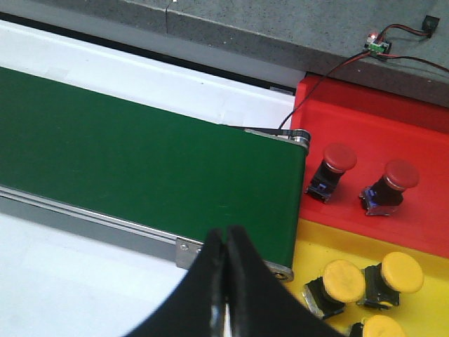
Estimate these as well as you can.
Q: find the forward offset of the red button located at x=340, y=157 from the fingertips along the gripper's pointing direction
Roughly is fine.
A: 27 cm along the approach axis.
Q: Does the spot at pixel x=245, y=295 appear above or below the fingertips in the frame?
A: The spot at pixel x=245, y=295 appears below the fingertips in the frame.
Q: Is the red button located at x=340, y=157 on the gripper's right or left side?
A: Right.
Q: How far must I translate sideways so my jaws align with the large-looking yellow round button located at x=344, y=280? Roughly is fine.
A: That's 10 cm right.
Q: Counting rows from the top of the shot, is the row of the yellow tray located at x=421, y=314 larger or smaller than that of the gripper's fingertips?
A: The row number is larger for the yellow tray located at x=421, y=314.
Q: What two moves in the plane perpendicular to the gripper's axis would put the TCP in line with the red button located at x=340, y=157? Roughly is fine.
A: The gripper should go 13 cm right and 6 cm down.
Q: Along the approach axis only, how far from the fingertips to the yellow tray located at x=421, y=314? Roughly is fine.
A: About 19 cm, forward only.
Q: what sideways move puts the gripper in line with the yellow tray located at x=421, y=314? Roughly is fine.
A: Close to 21 cm right.
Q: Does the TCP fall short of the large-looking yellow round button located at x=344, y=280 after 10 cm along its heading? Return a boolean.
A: true
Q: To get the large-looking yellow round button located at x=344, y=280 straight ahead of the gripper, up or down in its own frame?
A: You'd move down.
